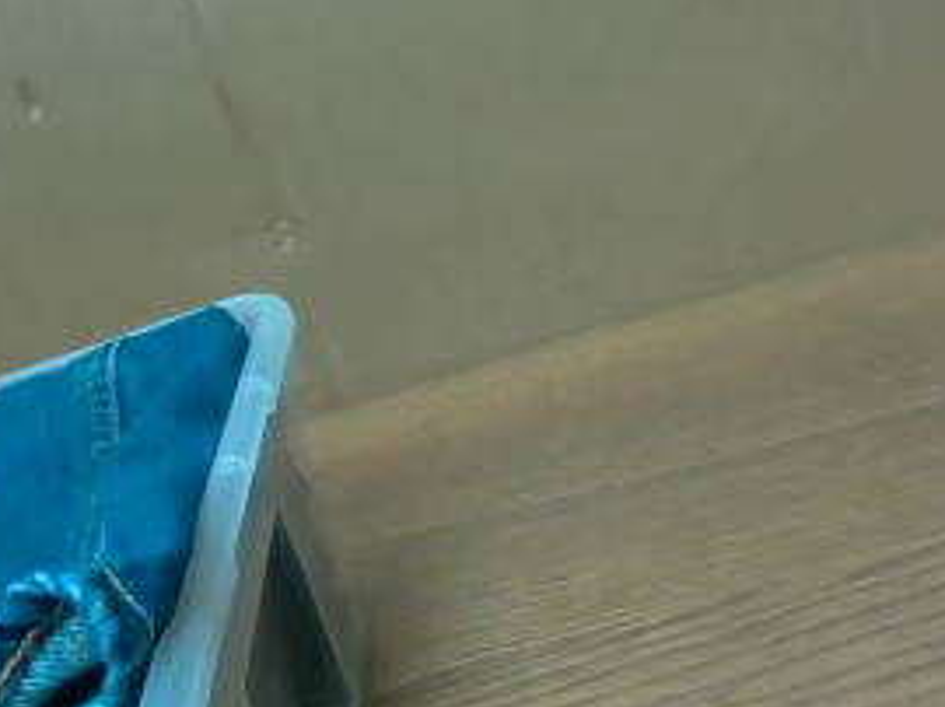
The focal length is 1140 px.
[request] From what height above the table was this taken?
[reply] ~25.2 centimetres
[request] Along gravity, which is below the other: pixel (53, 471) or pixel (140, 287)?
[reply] Pixel (140, 287)
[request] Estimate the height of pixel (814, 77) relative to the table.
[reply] ~9.3 centimetres
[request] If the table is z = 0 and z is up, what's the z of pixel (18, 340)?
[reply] ~9.4 centimetres
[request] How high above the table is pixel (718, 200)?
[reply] ~4.7 centimetres
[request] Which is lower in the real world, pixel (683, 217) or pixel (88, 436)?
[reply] Pixel (683, 217)
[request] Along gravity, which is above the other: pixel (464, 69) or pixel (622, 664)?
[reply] Pixel (464, 69)
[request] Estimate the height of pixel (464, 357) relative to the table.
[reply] ~0.0 centimetres
